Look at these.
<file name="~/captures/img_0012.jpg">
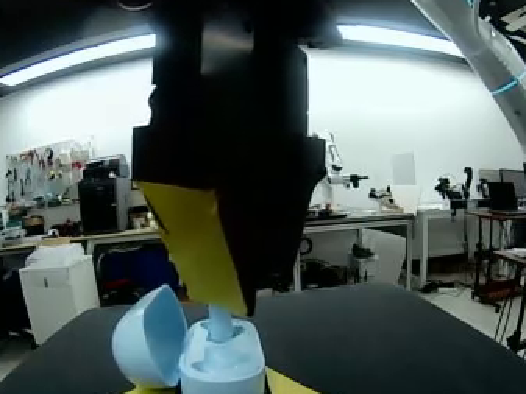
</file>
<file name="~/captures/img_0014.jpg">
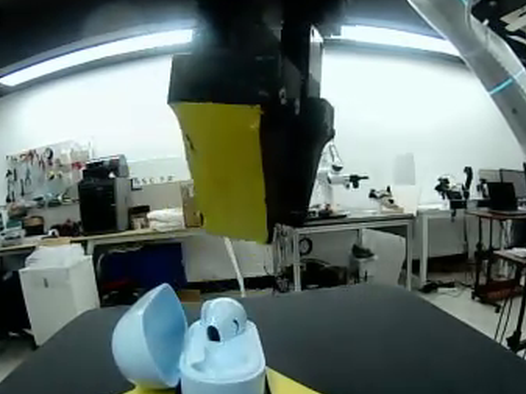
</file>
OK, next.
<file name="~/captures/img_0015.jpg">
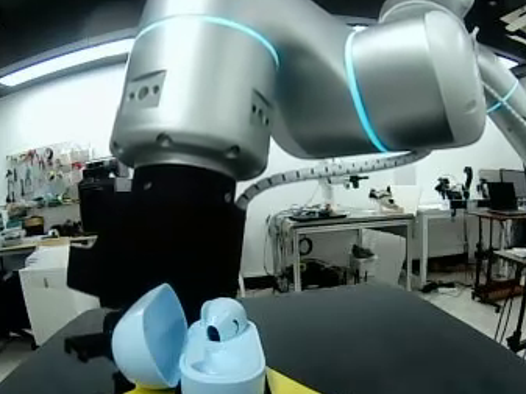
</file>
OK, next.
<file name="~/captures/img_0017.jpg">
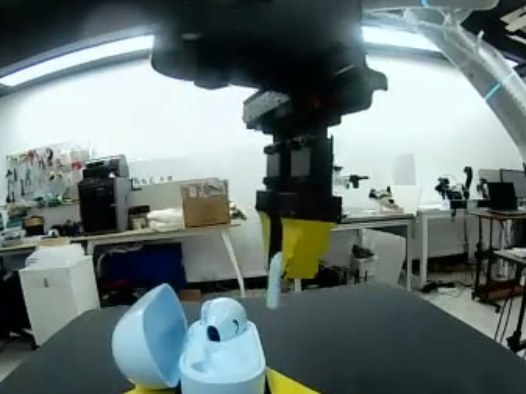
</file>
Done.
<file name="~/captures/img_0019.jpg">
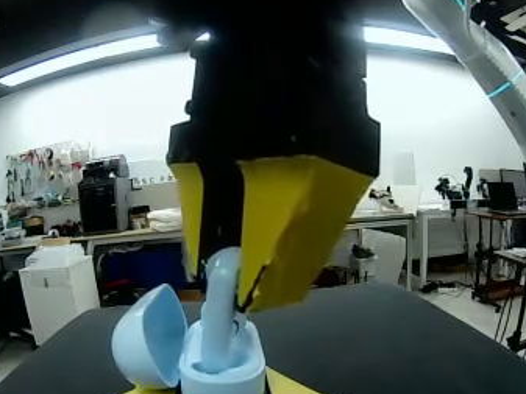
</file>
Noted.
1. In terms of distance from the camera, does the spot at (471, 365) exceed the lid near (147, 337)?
Yes
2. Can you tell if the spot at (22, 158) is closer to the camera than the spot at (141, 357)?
No
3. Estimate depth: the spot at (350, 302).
Somewhere near 0.58 m.
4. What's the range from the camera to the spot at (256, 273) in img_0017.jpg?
The spot at (256, 273) in img_0017.jpg sits about 3.19 m away.
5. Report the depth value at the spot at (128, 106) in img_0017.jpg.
The camera is 3.02 m from the spot at (128, 106) in img_0017.jpg.
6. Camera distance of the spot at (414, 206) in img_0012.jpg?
I'd estimate 2.56 m.
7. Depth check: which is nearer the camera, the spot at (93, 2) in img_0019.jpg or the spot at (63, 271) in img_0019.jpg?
The spot at (63, 271) in img_0019.jpg.
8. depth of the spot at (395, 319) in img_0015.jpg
About 0.48 m from the camera.
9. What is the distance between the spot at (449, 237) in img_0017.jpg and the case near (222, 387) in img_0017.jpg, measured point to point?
Straight line: 3.84 m.
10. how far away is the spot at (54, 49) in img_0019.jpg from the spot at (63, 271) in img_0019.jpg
It comes to 2.22 m.
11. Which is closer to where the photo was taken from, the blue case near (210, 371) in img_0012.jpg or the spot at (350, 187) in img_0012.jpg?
The blue case near (210, 371) in img_0012.jpg sits closer.
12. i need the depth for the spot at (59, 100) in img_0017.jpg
The spot at (59, 100) in img_0017.jpg sits about 2.98 m away.
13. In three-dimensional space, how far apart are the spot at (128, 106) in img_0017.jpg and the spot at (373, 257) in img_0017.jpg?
About 2.74 m, straight-line.
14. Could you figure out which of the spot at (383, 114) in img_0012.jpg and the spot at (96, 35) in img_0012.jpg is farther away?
It's the spot at (383, 114) in img_0012.jpg.
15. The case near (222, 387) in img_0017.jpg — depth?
Around 0.07 m.
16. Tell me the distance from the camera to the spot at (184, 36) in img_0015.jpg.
Its depth is about 0.16 m.
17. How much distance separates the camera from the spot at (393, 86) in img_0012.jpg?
The spot at (393, 86) in img_0012.jpg sits about 3.22 m away.
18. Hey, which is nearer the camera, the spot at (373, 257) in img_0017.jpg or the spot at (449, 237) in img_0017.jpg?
The spot at (373, 257) in img_0017.jpg is closer.
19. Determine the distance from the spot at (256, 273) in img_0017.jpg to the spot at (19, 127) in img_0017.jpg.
About 3.12 m apart.
